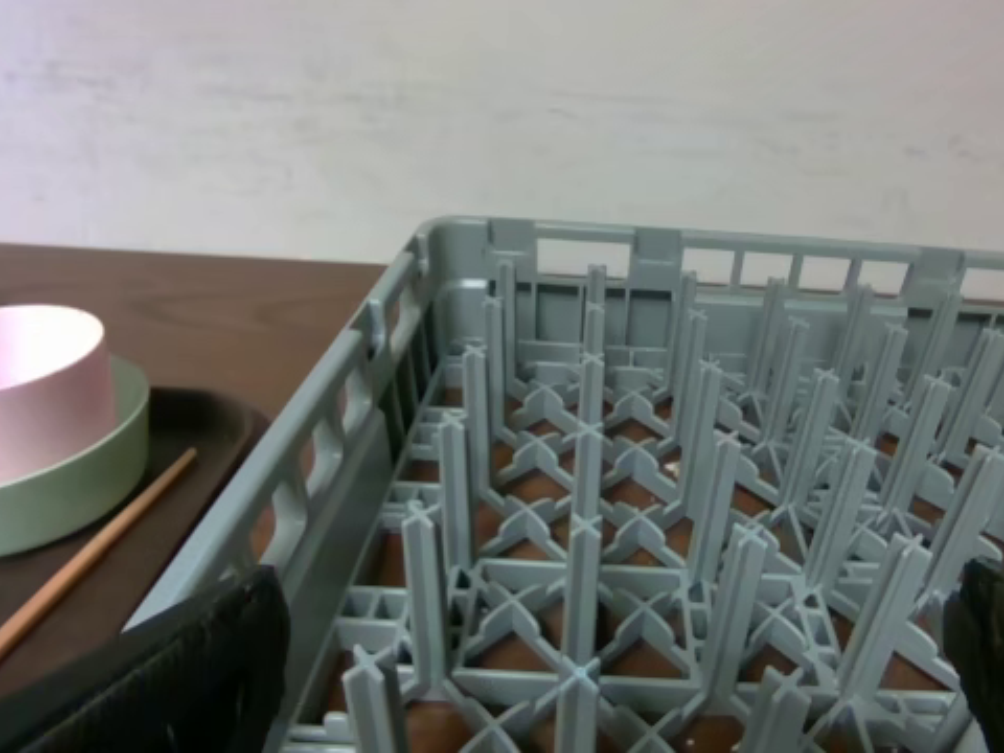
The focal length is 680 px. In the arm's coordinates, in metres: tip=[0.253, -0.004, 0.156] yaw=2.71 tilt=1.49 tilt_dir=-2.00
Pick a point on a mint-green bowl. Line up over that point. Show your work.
Mint-green bowl: pixel (7, 519)
Spot straight below the gripper: below the image
Offset right in the image ≈ -0.244 m
Offset up in the image ≈ 0.145 m
Image right, in the arm's axes = (cos(yaw), sin(yaw)) = (cos(2.71), sin(2.71)) = (-0.908, 0.418)
Image up, in the arm's axes = (-sin(yaw), cos(yaw)) = (-0.418, -0.908)
Move = offset right · image right + offset up · image up = -0.244 · (-0.908, 0.418) + 0.145 · (-0.418, -0.908) = (0.161, -0.234) m
Target = tip + move = (0.253, -0.004) + (0.161, -0.234) = (0.414, -0.238) m
Length of the move = √(0.161² + (-0.234)²) = 0.284 m
Lined up already (within 0.02 m)? 0.284 ≥ 0.02, so no
